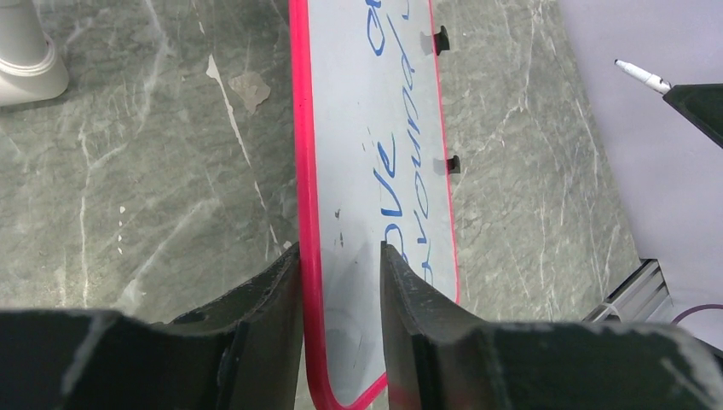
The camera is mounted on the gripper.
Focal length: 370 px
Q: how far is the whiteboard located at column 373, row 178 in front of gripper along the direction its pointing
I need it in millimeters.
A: 44 mm
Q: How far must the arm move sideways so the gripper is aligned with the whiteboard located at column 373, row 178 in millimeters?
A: Right 12 mm
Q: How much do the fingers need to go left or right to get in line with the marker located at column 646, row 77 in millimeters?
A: Right 246 mm
